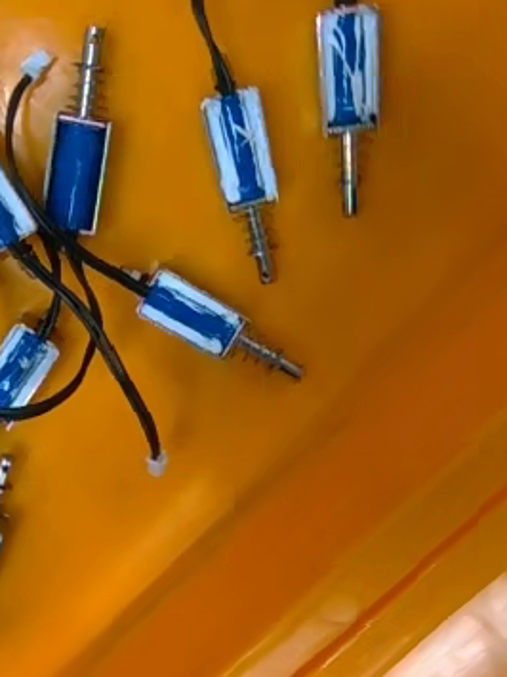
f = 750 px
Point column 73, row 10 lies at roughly 20.5 centimetres from the camera.
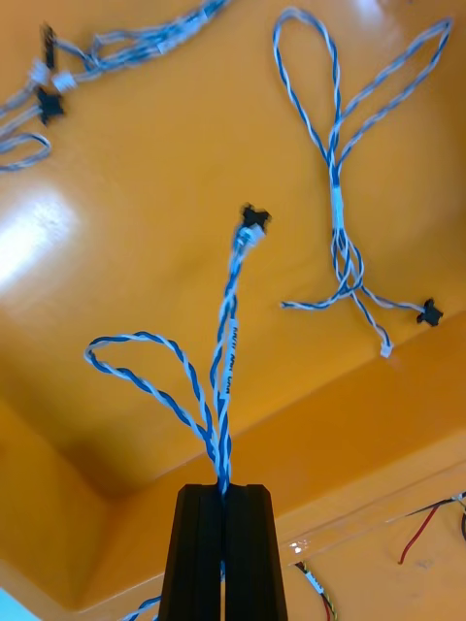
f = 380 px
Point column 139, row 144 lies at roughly 17.2 centimetres from the camera.
